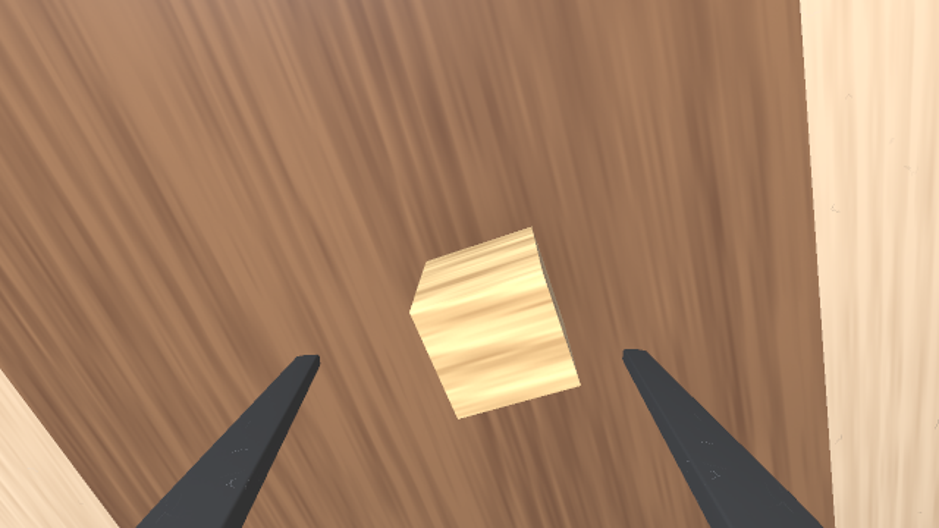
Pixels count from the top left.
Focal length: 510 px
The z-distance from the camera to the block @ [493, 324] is 17.1 centimetres.
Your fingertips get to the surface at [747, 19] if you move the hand 9.6 centimetres right, 10.1 centimetres up and 5.4 centimetres forward.
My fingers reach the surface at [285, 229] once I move 7.7 centimetres left, 2.3 centimetres up and 6.4 centimetres forward.
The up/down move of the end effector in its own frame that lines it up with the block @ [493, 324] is 0.4 centimetres up.
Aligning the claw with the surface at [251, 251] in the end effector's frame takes 9.3 centimetres left and 1.3 centimetres up.
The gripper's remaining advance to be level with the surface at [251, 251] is 6.5 centimetres.
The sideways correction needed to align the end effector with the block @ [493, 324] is 0.8 centimetres right.
